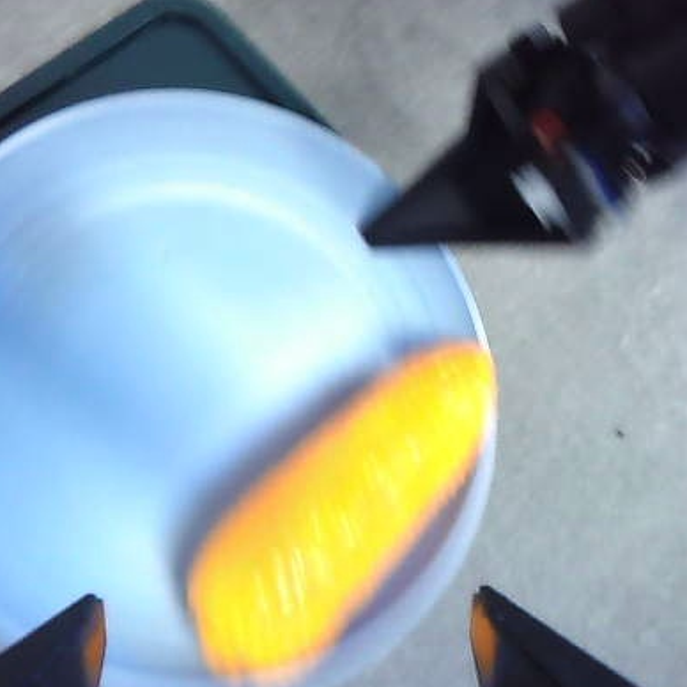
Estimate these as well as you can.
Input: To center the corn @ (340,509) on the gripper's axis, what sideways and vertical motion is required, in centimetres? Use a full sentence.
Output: Aligning the claw with the corn @ (340,509) in the gripper's own frame takes 1.5 centimeters to the right and 5.0 centimeters down.
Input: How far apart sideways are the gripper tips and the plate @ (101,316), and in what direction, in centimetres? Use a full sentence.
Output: I need to move sideways to line up with the plate @ (101,316), and the move is 7.1 centimeters to the left.
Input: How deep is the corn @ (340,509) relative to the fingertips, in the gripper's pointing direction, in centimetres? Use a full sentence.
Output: Depth-wise, along the approach, the corn @ (340,509) lies in front of the fingers by 13.5 centimeters.
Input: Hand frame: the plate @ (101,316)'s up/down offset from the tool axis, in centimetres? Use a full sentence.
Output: The tool-frame vertical offset from the gripper line to the plate @ (101,316) comes out to 0.3 centimeters up.
